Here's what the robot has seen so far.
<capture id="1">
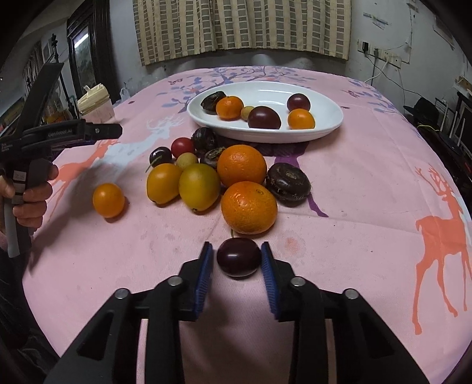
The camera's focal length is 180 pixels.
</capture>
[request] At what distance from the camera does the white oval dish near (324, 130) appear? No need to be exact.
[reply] approximately 7 in
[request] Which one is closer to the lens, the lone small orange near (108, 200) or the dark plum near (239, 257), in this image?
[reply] the dark plum
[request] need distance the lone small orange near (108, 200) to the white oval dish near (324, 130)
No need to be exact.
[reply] approximately 10 in
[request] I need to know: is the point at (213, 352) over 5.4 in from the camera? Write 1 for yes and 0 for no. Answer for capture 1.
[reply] 0
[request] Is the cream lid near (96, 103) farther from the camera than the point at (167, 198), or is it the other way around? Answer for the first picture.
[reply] the cream lid near (96, 103)
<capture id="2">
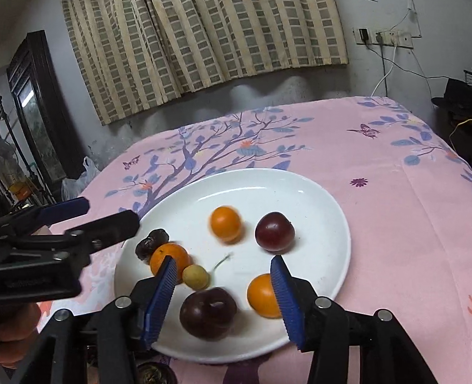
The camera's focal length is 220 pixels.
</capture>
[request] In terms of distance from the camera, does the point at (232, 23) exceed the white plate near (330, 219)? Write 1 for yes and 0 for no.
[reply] 1
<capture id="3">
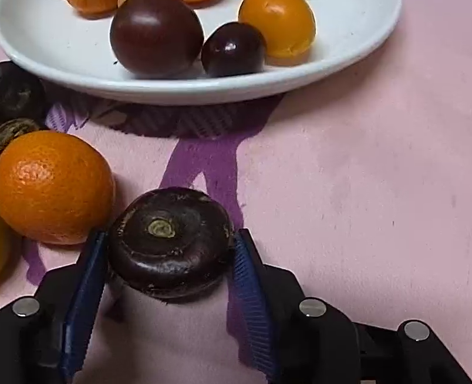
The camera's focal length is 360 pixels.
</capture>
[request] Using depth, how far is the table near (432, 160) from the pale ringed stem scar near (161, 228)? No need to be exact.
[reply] approximately 5 in
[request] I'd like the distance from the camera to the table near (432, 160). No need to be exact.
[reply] approximately 6 in
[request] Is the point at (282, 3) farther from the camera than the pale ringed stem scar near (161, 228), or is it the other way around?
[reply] the point at (282, 3)
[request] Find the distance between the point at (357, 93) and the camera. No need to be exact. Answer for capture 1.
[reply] approximately 16 in
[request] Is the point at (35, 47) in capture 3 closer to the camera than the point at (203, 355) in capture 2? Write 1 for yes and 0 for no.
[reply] 0
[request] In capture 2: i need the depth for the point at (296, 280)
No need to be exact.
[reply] approximately 4 in
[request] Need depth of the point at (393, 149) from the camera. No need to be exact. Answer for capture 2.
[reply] approximately 12 in
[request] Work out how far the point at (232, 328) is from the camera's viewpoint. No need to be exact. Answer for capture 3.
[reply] approximately 5 in
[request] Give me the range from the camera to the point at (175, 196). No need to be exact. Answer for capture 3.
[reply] approximately 5 in
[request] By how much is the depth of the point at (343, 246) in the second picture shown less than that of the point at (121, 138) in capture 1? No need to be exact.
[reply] 5 in
